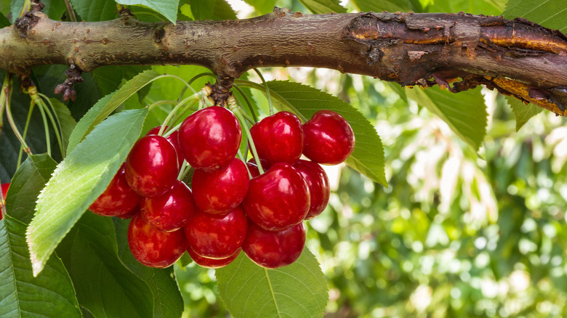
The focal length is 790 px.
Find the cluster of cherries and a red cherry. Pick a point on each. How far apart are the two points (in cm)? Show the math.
Cluster of cherries: at (227, 189), depth ~ 27.7 cm
Red cherry: at (277, 198), depth ~ 28.0 cm
Gap in the image plane ~ 1.8 cm
Depth gap = 28.0 - 27.7 = 0.3 cm
Distance = sqrt(gap in the image plane**2 + depth gap**2) = sqrt(1.8**2 + 0.3**2) = 1.8 cm
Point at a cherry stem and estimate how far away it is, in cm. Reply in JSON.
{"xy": [246, 129], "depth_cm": 29.7}
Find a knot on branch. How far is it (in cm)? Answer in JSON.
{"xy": [70, 83], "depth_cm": 33.7}
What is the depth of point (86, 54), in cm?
33.0
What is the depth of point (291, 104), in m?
0.35
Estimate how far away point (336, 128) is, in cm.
31.2
